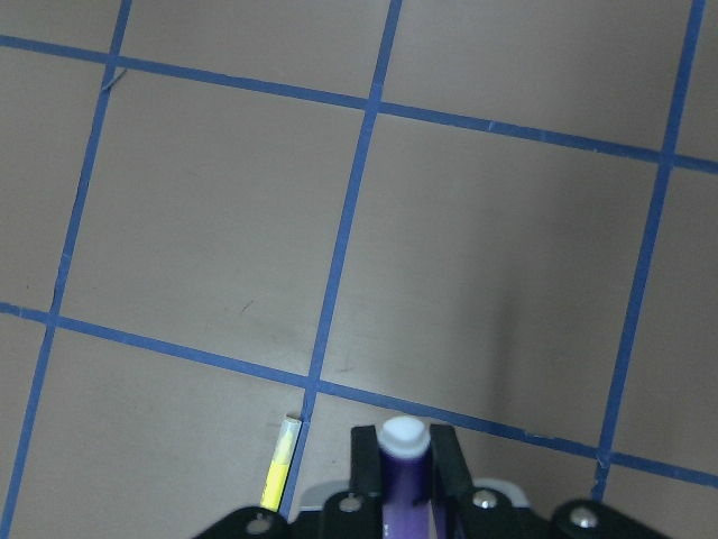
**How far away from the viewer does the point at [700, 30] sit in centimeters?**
41.3 centimetres

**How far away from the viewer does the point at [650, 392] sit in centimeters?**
40.8 centimetres

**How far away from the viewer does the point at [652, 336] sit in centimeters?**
41.0 centimetres

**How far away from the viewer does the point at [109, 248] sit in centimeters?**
45.9 centimetres

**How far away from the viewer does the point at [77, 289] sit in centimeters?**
46.0 centimetres

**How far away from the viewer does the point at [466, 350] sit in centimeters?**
42.4 centimetres

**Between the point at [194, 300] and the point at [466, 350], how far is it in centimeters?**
23.4 centimetres

